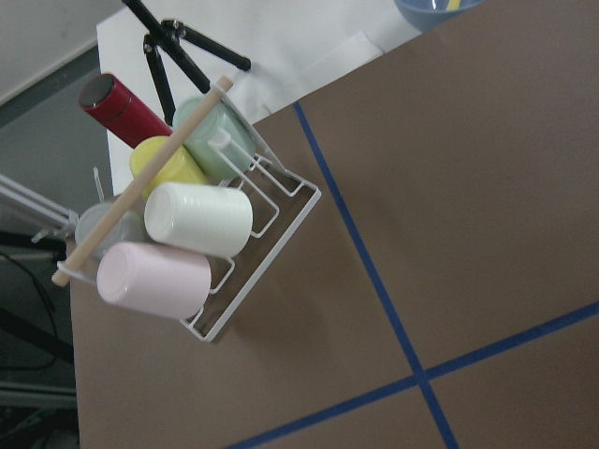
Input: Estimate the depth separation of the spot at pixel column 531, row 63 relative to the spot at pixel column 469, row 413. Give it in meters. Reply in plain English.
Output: The extra depth of the spot at pixel column 531, row 63 over the spot at pixel column 469, row 413 is 0.113m.
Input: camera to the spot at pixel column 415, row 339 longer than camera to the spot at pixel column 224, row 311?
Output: no
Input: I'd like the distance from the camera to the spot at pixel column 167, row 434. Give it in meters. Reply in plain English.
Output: Judging by eye, the spot at pixel column 167, row 434 is 0.478m from the camera.
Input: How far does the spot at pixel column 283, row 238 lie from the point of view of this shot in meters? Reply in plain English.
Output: The range from the camera to the spot at pixel column 283, row 238 is 0.514m.
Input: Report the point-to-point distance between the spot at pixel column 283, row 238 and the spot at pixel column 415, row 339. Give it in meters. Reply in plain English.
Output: The 3D distance between the spot at pixel column 283, row 238 and the spot at pixel column 415, row 339 comes to 0.186m.
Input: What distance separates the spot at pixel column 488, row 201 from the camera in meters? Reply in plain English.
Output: Looking through the camera, the spot at pixel column 488, row 201 is about 0.452m away.
